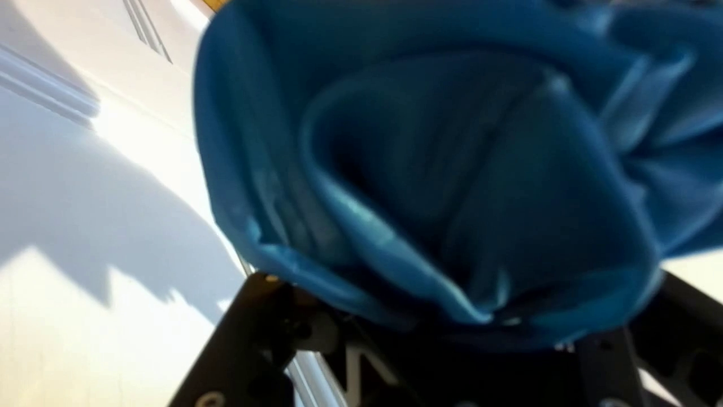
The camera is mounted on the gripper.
### Please tell me the depth of the point at 236,274 as seen from the camera. Report lengths in metres. A rough figure will do. Leave out the unit.
0.28

### How far does the point at 56,137 lie from the point of view of this shot? Report lengths in metres. A rough figure will do. Leave out the unit.
0.23

### Guess how far the point at 8,331 is from the lens. Report lengths in metres. A rough figure will do. Leave out the unit.
0.14

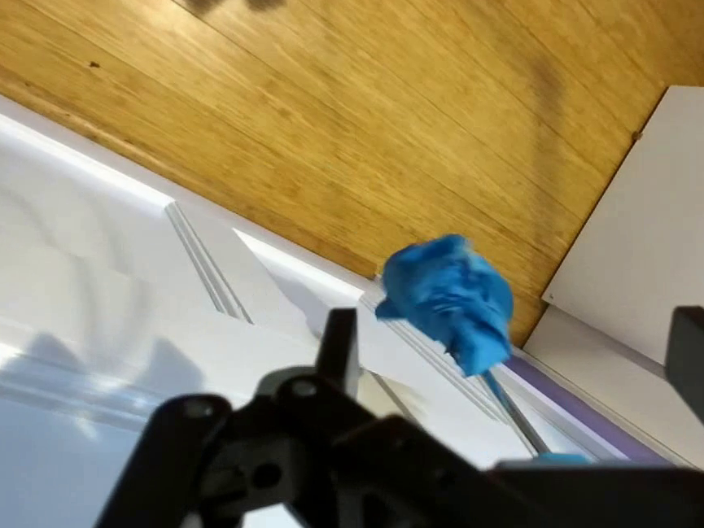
### Please tell me the depth of the point at 397,202 as seen from the camera. Report lengths in metres. A rough figure will do. Leave out the unit.
1.40

### How far does the floor at 331,108 lie from the point of view of this shot? Report lengths in metres. A rough figure will do. Leave out the unit.
1.28

### Guess how far the point at 629,12 is from the lens. Report lengths in metres. A rough figure will do. Leave out the unit.
1.47

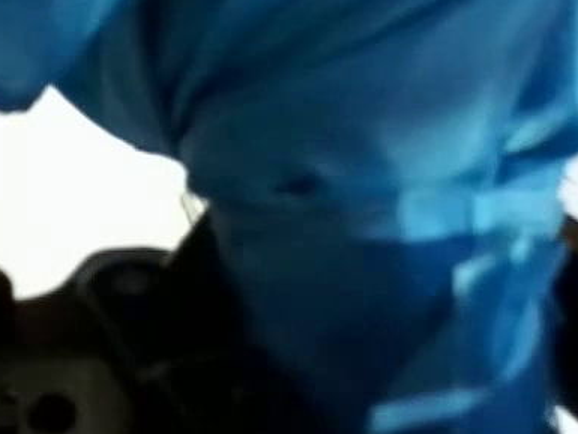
### Please tell me the depth of the point at 442,406 as seen from the camera. Report lengths in metres. A rough figure will do. Leave out the unit.
0.12

### How far does the point at 463,254 lie from the point of view of this shot? Report lengths in metres. A rough figure will do. Leave out the unit.
0.12

### Guess how far the point at 481,119 is from the lens. Report lengths in metres. A rough figure will do. Leave out the unit.
0.11

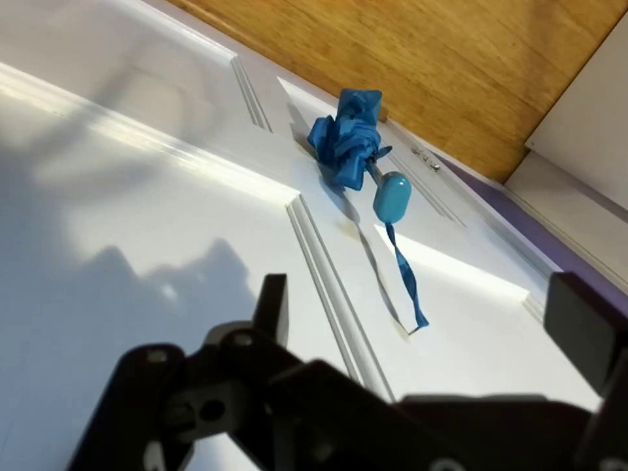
### Please tell me the depth of the small thin hook at 414,331 as seen from the camera. Report lengths in metres. A rough figure will do. Leave out the unit.
0.36

### How far does the umbrella at 352,141 lie from the point of view of this shot? Report lengths in metres. A rough figure will do. Leave out the unit.
0.53

### Guess how far the point at 453,400 is from the lens. Report lengths in metres. A rough figure will do. Leave out the unit.
0.10

